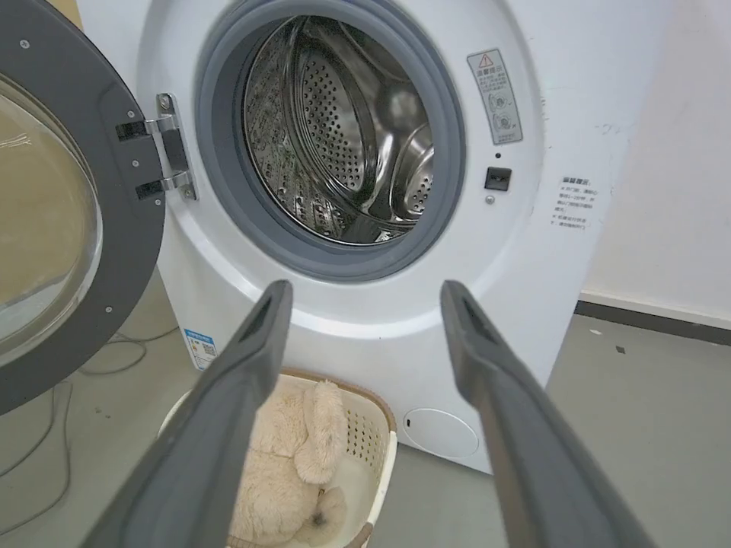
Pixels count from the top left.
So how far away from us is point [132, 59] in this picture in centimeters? 43.3 cm.
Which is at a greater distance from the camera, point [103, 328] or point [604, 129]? Point [103, 328].
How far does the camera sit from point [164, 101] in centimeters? 46.2 cm.
